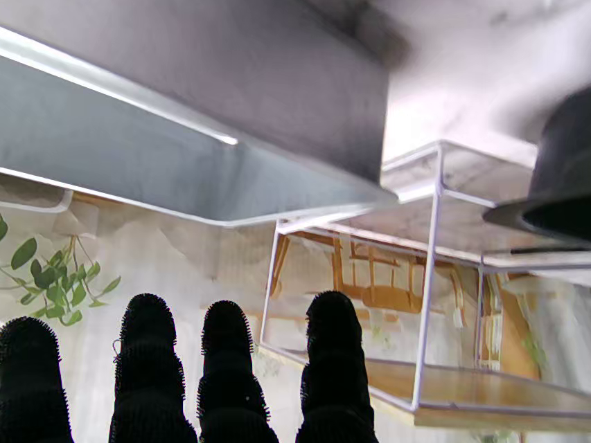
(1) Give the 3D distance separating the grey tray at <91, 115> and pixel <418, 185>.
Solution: Approx. 8.9 inches.
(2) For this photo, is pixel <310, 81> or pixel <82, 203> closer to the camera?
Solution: Pixel <310, 81>.
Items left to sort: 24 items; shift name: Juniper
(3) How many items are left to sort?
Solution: There are 24 items left to sort.
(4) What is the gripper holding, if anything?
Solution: Nothing
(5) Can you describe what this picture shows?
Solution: Black textured gripper fingers reach into a view of a large grey metallic container, a white wire-framed shelf with a wooden board, a dark rimmed object, and a green plant and wooden furniture in the background.
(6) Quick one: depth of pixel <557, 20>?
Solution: Approx. 6.4 inches.
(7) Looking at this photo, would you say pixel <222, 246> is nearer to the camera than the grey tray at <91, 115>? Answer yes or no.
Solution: No.
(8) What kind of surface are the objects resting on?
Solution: A pale, marble-like surface
